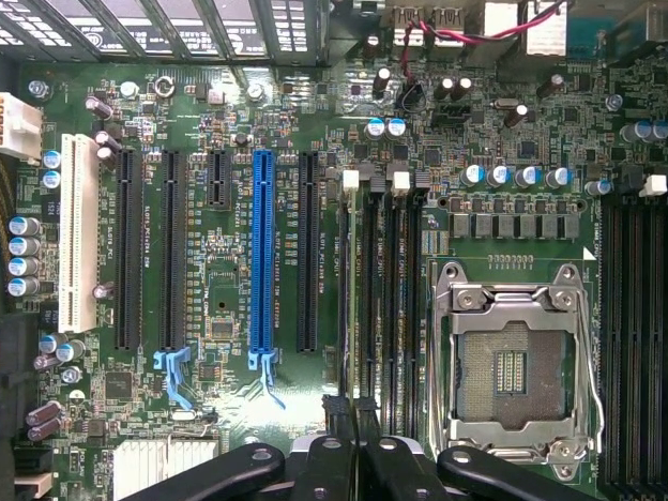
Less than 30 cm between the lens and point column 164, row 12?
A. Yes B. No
A
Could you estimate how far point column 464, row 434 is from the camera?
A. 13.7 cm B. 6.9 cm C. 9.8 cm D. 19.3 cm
D
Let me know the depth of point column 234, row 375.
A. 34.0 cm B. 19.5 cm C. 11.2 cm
B
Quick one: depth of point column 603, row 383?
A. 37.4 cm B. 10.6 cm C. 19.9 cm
C
